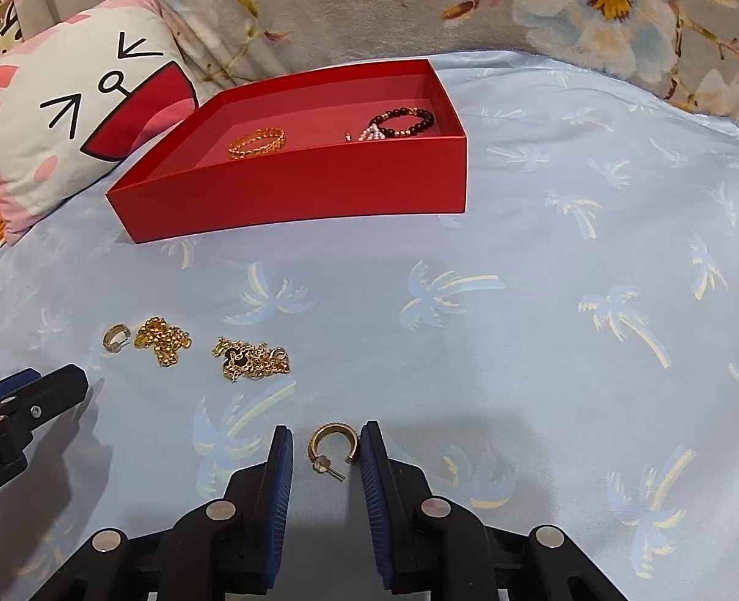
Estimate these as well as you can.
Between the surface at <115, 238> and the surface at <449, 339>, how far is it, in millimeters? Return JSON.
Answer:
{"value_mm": 275}
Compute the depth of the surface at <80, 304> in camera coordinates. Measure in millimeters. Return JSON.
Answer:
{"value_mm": 205}
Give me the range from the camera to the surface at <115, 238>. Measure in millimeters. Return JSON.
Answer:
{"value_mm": 262}
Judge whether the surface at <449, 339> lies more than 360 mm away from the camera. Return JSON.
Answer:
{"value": false}
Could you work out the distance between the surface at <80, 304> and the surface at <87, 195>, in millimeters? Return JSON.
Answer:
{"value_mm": 274}
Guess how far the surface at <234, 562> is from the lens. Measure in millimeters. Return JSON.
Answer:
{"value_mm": 59}
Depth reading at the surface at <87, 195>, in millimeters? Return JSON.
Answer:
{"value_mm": 375}
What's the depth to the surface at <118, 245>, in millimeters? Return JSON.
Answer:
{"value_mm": 253}
